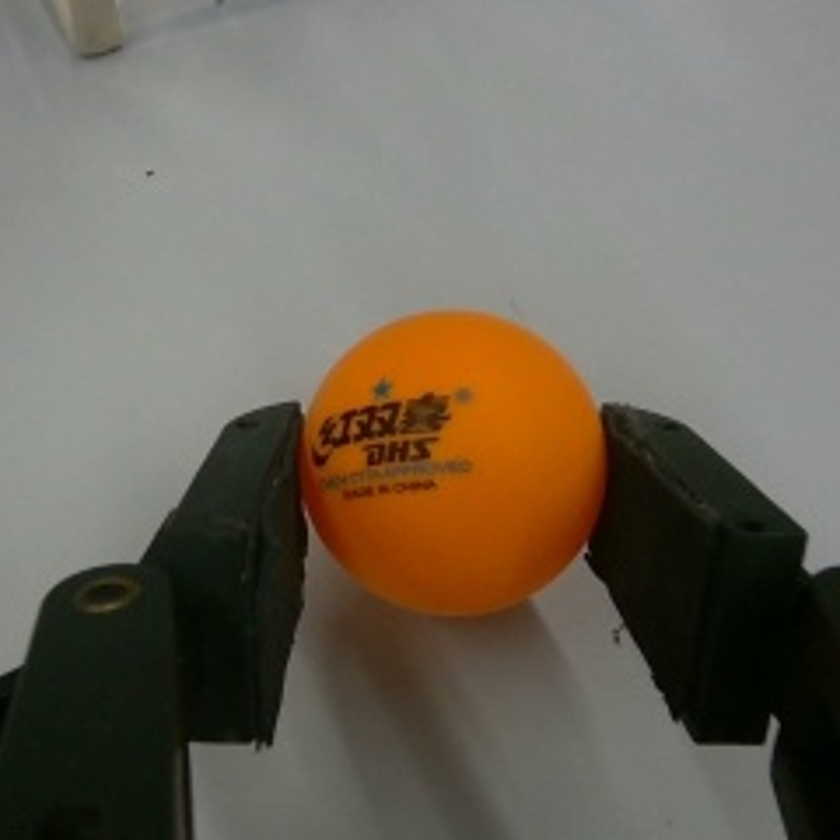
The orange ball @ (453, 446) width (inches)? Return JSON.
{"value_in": 1.2}
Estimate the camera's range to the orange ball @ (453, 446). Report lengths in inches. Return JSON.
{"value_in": 2.7}
